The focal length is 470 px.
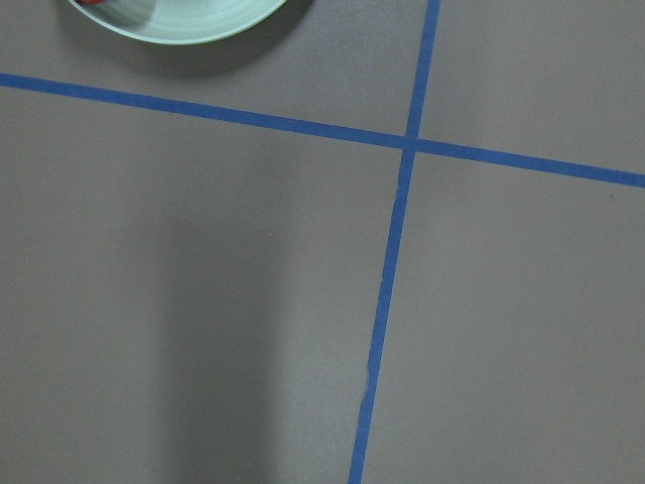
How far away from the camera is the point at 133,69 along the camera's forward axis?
377 mm

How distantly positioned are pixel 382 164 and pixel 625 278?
0.224 metres

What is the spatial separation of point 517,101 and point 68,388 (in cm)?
44.0

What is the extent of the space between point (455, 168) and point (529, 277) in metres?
0.110

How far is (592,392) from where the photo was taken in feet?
1.278

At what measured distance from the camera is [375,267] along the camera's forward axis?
0.384 m

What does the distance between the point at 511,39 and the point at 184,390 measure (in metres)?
0.394

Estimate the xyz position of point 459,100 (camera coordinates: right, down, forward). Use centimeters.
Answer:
(11.1, -11.4, 38.0)

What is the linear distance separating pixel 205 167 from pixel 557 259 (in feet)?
0.987

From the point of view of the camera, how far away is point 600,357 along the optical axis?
0.389 metres

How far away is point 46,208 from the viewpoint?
0.380 m

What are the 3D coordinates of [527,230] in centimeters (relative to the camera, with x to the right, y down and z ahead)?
(16.9, -0.8, 38.4)

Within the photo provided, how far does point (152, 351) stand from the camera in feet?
1.264

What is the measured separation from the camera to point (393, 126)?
38.0 centimetres

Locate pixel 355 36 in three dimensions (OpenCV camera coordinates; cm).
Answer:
(2.6, -16.5, 37.8)

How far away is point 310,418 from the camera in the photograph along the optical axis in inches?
15.29

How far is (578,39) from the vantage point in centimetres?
37.9

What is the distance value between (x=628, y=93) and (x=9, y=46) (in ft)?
1.663
